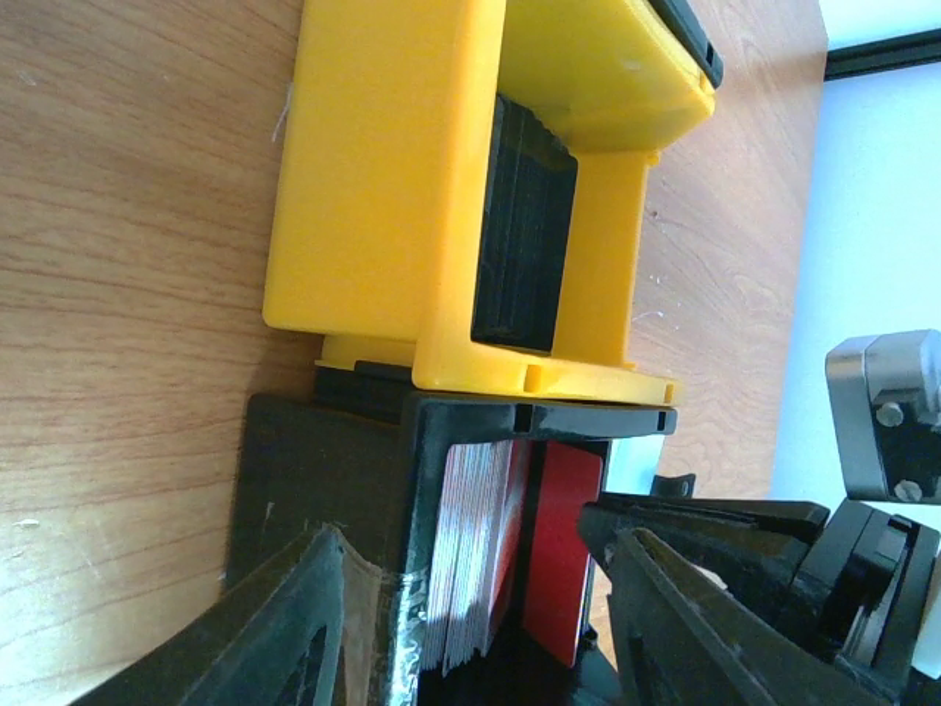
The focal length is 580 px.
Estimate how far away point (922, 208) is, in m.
0.724
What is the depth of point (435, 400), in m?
0.117
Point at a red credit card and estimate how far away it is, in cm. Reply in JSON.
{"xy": [556, 581], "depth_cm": 23.6}
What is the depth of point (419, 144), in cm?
12.4
